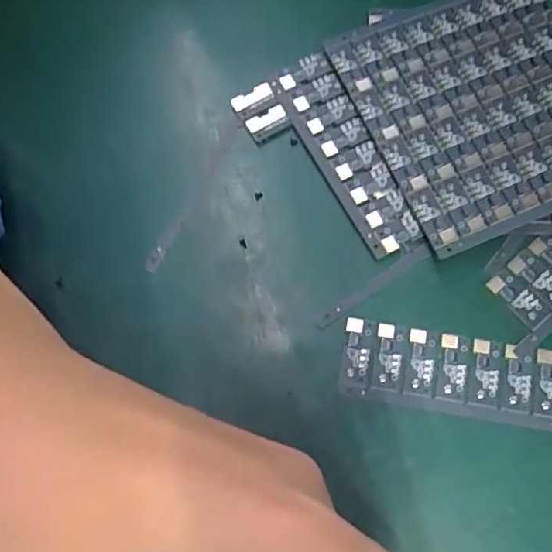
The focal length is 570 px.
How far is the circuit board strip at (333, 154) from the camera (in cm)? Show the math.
Edges: (277, 76), (380, 259)
Real size ~ 8.6 cm
Apparent size = sqrt((380 - 277)**2 + (259 - 76)**2) = 210 px
Distance = focal length * real size / apparent size = 570 * 8.6 / 210 = 23.3 cm
